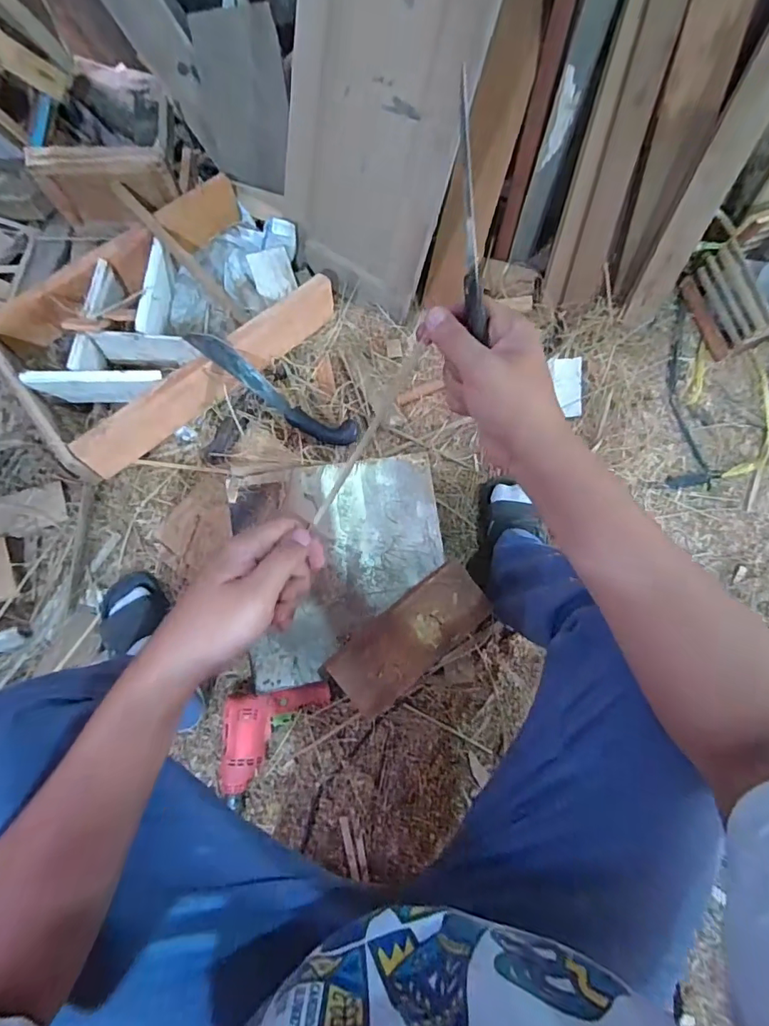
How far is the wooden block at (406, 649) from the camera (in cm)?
72.6
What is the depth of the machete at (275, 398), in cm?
95.3
